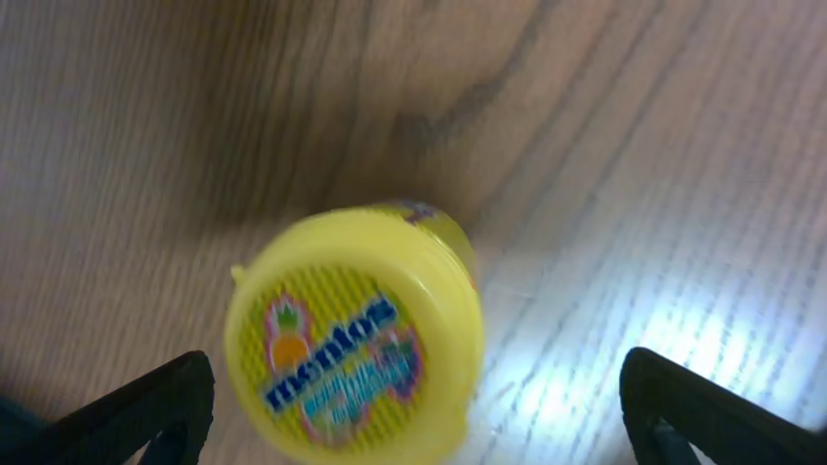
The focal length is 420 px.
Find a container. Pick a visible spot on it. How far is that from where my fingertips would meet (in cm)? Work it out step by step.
Where the fingertips would meet: pixel (408, 384), depth ≈ 9.5 cm
Container: pixel (354, 330), depth ≈ 7.8 cm
Ahead = object depth - fingertip depth = 7.8 - 9.5 = -1.7 cm
Right of the fingertips ≈ -1.0 cm
Down from the fingertips ≈ -1.6 cm
Total distance = √(ahead² + right² + down²) = √((-1.7)² + (-1.0)² + (-1.6)²) = 2.5 cm
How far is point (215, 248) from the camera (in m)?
0.18
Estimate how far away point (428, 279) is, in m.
0.08
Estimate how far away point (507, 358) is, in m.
0.17
